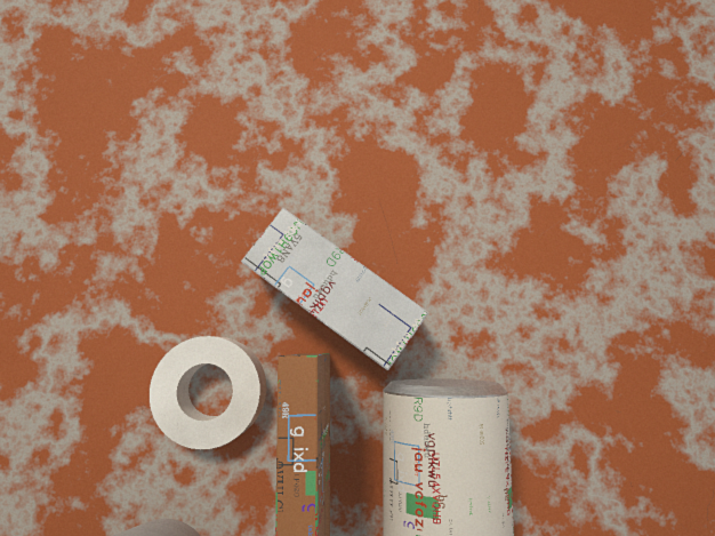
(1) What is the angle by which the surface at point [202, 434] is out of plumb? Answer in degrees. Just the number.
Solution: 90
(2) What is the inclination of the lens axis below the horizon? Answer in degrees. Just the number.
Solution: 81
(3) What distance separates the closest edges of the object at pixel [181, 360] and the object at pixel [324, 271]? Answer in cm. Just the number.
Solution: 4.0
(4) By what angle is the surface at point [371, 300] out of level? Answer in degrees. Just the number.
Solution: 0
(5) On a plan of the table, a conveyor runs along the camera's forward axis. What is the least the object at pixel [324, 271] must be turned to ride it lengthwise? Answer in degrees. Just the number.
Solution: 49
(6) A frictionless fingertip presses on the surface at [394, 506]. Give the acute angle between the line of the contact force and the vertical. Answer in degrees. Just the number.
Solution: 60
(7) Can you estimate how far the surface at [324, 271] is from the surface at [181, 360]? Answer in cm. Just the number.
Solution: 10.0
